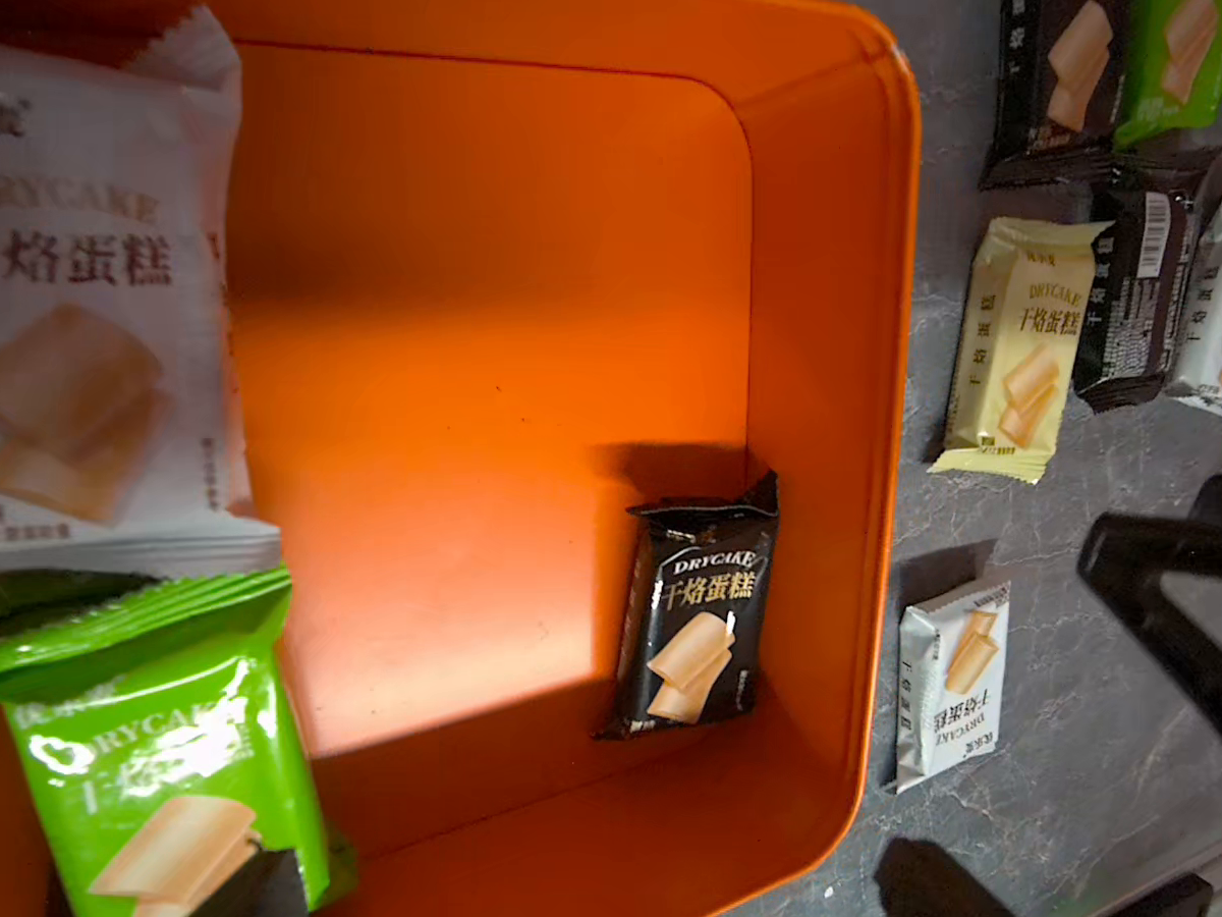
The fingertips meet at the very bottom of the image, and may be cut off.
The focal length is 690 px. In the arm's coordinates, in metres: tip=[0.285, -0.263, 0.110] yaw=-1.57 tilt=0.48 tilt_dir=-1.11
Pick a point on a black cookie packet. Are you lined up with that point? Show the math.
Black cookie packet: pixel (1148, 192)
Spot straight below the gripper: (441, 606)
Error right in the image: about 0.247 m
Error up in the image: about 0.104 m
Image right, in the arm's axes = (cos(yaw), sin(yaw)) = (cos(-1.57), sin(-1.57)) = (0.001, -1.000)
Image up, in the arm's axes = (-sin(yaw), cos(yaw)) = (1.000, 0.001)
Move = error right * image right + error up * image up = 0.247 * (0.001, -1.000) + 0.104 * (1.000, 0.001) = (0.104, -0.247) m
Target = tip + move = (0.285, -0.263) + (0.104, -0.247) = (0.389, -0.510) m
Length of the move = sqrt(0.104^2 + (-0.247)^2) = 0.268 m
Lined up (within 0.02 m)? 0.268 >= 0.02, so no
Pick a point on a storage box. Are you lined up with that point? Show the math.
Storage box: pixel (571, 200)
Spot straight below the gripper: (441, 606)
Error right in the image: about 0.038 m
Error up in the image: about 0.094 m
Image right, in the arm's axes = (cos(yaw), sin(yaw)) = (cos(-1.57), sin(-1.57)) = (0.001, -1.000)
Image up, in the arm's axes = (-sin(yaw), cos(yaw)) = (1.000, 0.001)
Move = error right * image right + error up * image up = 0.038 * (0.001, -1.000) + 0.094 * (1.000, 0.001) = (0.094, -0.038) m
Target = tip + move = (0.285, -0.263) + (0.094, -0.038) = (0.379, -0.301) m
Length of the move = sqrt(0.094^2 + (-0.038)^2) = 0.101 m
Lined up (within 0.02 m)? 0.101 >= 0.02, so no
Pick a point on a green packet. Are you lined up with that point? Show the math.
Green packet: pixel (150, 717)
Spot straight below the gripper: (441, 606)
Error right in the image: about -0.061 m
Error up in the image: about 0.003 m
Image right, in the arm's axes = (cos(yaw), sin(yaw)) = (cos(-1.57), sin(-1.57)) = (0.001, -1.000)
Image up, in the arm's axes = (-sin(yaw), cos(yaw)) = (1.000, 0.001)
Move = error right * image right + error up * image up = -0.061 * (0.001, -1.000) + 0.003 * (1.000, 0.001) = (0.003, 0.061) m
Target = tip + move = (0.285, -0.263) + (0.003, 0.061) = (0.288, -0.202) m
Length of the move = sqrt(0.003^2 + 0.061^2) = 0.061 m
Lined up (within 0.02 m)? 0.061 >= 0.02, so no
